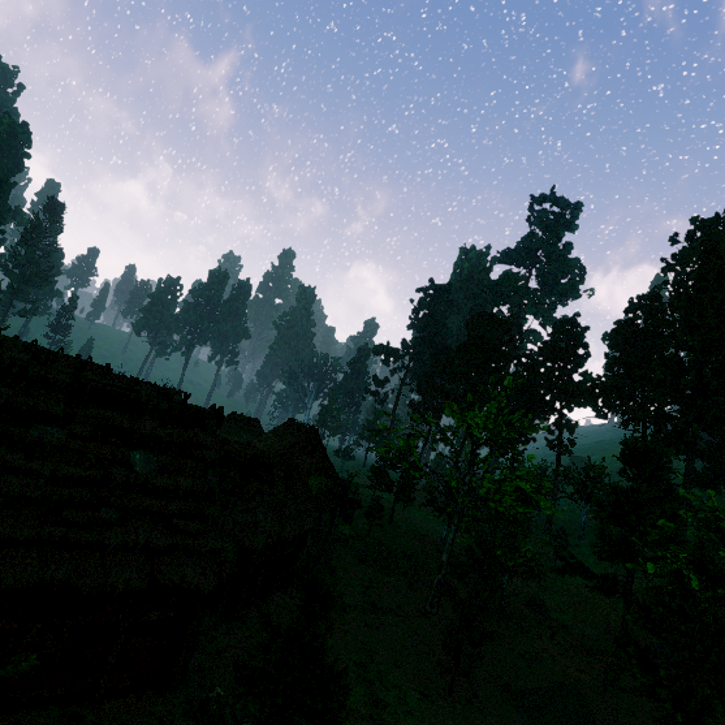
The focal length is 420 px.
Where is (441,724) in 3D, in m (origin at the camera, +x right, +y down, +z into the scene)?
(2.86, 13.11, 15.12)

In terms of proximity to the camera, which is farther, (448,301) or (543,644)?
(448,301)

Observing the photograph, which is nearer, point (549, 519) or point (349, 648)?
point (349, 648)

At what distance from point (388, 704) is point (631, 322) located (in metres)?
51.9

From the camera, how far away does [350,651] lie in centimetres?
1811

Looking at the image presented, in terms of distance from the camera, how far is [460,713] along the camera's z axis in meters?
16.1

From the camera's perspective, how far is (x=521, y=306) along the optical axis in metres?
79.8

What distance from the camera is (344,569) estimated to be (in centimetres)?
2740

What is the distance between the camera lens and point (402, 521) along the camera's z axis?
45889mm

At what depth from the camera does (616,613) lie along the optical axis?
105 feet

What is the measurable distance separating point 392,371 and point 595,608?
51.7m

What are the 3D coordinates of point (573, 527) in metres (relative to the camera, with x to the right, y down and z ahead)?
(30.04, 23.64, 60.98)

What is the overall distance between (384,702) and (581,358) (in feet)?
181

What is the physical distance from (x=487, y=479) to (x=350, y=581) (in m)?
10.7

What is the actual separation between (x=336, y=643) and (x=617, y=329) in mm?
49548

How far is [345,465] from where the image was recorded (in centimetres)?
7935

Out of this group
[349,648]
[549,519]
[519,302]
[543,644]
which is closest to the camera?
[349,648]

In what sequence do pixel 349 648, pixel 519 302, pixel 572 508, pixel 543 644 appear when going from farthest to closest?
pixel 519 302
pixel 572 508
pixel 543 644
pixel 349 648

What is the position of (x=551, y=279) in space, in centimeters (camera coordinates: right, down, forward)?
(3389, -1502, 7719)

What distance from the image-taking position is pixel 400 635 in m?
21.4

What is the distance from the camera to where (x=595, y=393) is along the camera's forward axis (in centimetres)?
5212

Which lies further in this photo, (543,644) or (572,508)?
(572,508)

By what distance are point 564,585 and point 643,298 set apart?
1386 inches
